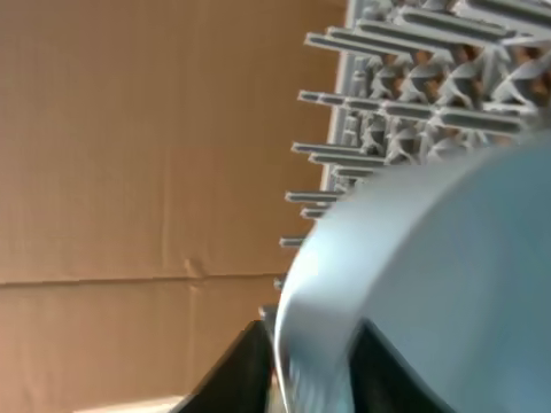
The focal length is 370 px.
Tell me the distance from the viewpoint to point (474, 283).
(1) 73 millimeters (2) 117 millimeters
(2)
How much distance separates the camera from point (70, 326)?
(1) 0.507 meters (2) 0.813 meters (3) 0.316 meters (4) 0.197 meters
(1)
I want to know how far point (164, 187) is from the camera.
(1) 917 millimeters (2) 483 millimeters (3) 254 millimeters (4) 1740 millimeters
(2)
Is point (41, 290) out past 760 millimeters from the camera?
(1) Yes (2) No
(2)
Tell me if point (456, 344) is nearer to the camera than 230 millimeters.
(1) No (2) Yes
(2)
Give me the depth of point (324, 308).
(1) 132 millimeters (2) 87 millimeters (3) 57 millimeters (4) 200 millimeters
(2)
